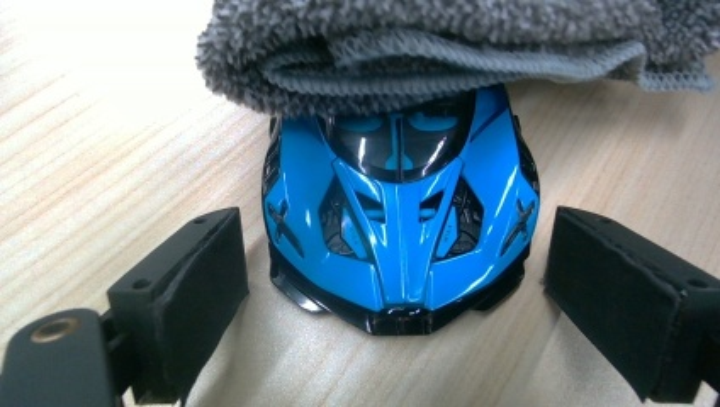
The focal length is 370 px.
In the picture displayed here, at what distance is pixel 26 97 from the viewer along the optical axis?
133 millimetres

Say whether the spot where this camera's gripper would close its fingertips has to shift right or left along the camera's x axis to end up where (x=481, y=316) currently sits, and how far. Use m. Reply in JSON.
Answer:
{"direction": "right", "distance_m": 0.023}

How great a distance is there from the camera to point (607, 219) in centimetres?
7.9

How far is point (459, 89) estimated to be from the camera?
0.087 meters

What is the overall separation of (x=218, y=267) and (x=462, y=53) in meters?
0.068

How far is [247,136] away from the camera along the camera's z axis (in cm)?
12.5

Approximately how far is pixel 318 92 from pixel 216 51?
21mm

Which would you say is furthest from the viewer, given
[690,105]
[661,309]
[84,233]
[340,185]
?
[690,105]

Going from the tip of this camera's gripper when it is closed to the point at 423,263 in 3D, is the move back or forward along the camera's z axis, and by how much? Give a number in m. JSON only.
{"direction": "back", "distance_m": 0.033}

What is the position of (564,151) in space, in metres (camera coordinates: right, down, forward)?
(0.069, -0.018, 0.123)

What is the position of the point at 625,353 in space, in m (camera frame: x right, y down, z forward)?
(0.048, 0.027, 0.066)

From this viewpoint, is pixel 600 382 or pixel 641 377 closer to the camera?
pixel 641 377

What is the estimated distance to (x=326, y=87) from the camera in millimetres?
74

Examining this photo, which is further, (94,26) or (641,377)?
(94,26)

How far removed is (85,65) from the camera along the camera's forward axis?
0.141 metres

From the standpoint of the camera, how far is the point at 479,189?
0.264ft

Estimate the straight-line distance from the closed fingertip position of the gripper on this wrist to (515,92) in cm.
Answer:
7.2

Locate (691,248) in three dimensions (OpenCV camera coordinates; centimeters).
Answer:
(9.7, 1.3, 10.7)

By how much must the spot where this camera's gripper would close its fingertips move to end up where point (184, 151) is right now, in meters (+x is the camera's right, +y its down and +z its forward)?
(-0.068, -0.025, 0.009)

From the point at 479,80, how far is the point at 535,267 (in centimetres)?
5.5

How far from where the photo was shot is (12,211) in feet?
0.365

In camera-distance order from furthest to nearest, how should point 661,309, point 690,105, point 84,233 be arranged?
point 690,105
point 84,233
point 661,309

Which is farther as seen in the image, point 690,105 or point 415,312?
point 690,105

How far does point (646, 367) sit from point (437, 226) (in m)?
0.043

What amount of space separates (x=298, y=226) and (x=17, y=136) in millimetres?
116

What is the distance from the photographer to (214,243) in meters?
0.075
